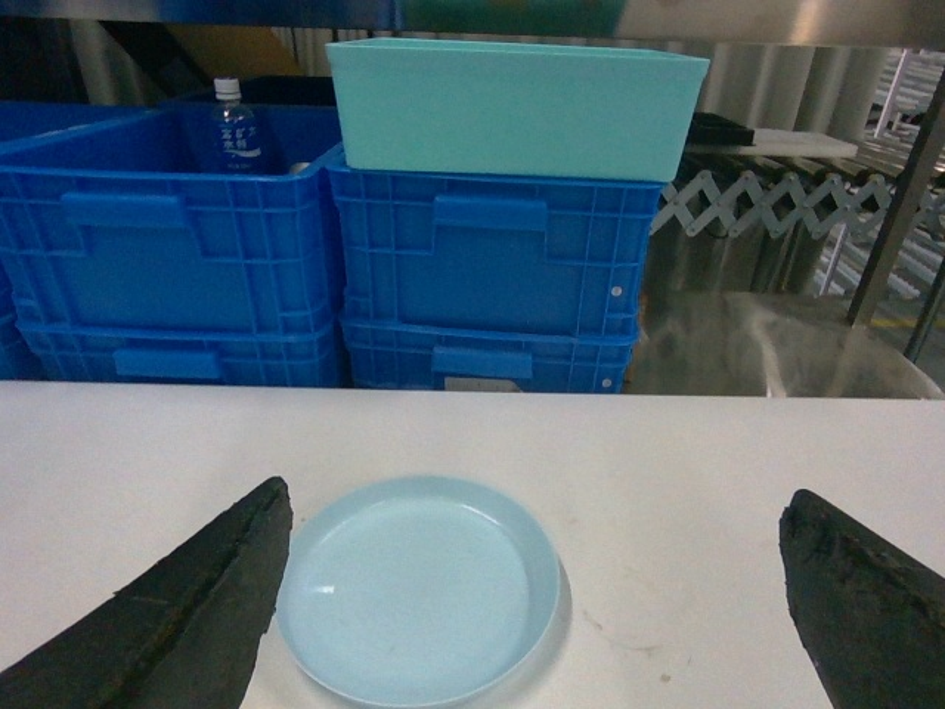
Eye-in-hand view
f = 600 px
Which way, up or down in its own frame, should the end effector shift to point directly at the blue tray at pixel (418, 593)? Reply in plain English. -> In the gripper's own frame, the vertical direction toward the blue tray at pixel (418, 593) is down.
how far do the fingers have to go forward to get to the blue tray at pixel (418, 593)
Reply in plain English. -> Depth-wise, along the approach, the blue tray at pixel (418, 593) lies in front of the fingers by 185 mm.
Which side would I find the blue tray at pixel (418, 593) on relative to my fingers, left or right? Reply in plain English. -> In the photo, the blue tray at pixel (418, 593) is found to the left of the gripper.
